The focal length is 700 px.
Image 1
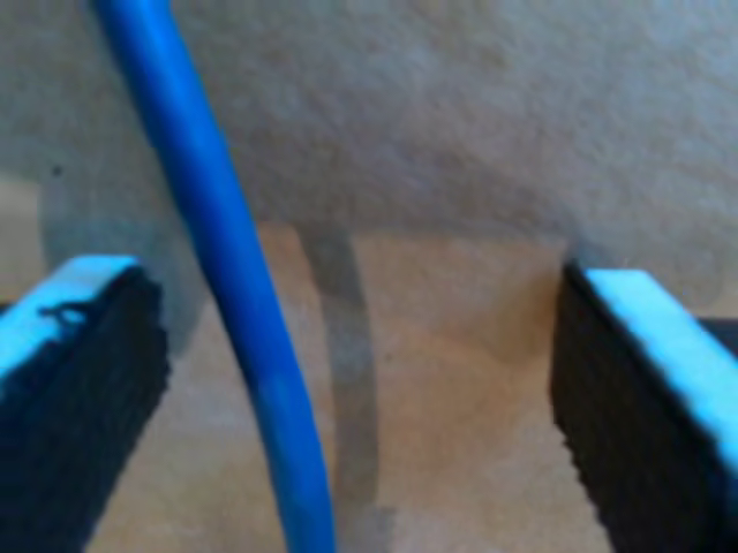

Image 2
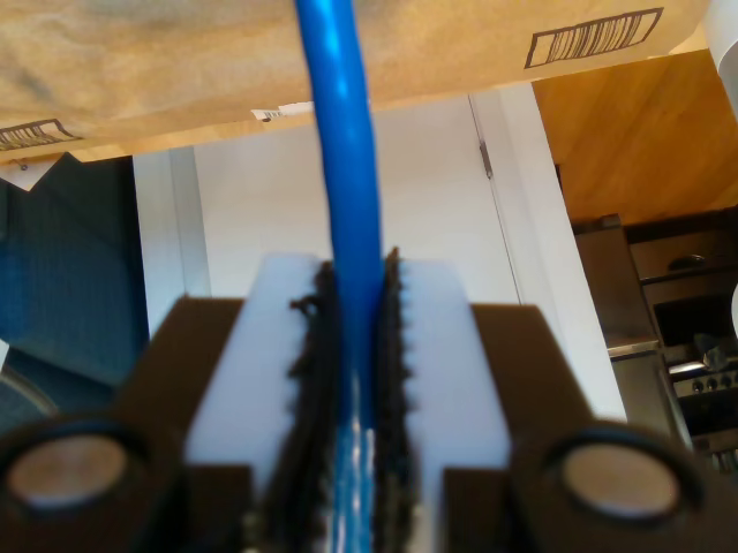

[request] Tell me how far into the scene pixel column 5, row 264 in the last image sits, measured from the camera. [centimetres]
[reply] 126.2
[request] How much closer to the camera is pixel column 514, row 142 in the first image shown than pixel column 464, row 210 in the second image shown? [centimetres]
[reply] 176.8
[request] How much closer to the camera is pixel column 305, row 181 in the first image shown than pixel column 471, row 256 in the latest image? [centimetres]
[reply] 171.7
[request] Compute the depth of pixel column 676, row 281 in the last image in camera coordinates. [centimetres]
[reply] 324.5
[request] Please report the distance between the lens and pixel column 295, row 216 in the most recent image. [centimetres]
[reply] 193.6
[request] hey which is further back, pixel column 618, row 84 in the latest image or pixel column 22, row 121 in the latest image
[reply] pixel column 618, row 84 in the latest image
